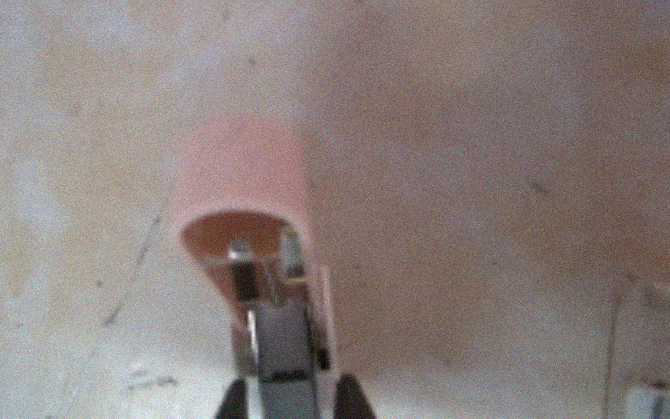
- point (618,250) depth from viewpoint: 130 mm.
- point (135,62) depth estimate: 119 mm.
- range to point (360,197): 126 mm.
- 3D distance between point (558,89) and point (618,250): 47 mm.
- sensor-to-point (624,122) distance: 127 mm.
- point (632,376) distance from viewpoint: 124 mm.
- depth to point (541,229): 129 mm.
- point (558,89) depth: 126 mm.
